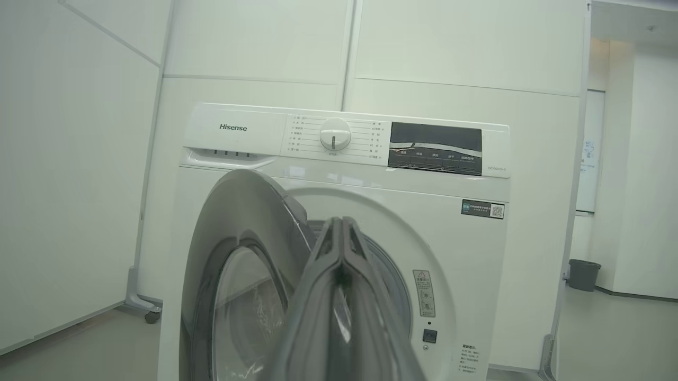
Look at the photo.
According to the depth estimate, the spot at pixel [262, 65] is 111 cm from the camera.
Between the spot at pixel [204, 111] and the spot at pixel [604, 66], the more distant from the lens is the spot at pixel [604, 66].
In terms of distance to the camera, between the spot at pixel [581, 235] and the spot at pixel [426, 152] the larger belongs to the spot at pixel [581, 235].
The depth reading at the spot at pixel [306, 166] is 45 cm.
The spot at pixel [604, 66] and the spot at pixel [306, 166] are 405 cm apart.
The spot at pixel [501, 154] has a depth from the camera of 42 cm.
